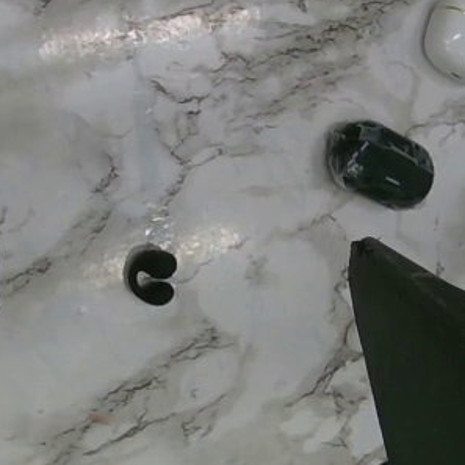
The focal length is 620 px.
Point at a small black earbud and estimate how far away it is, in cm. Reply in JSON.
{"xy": [149, 260], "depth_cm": 29.4}
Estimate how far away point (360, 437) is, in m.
0.362
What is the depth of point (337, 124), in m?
0.338
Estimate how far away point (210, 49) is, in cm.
30.3
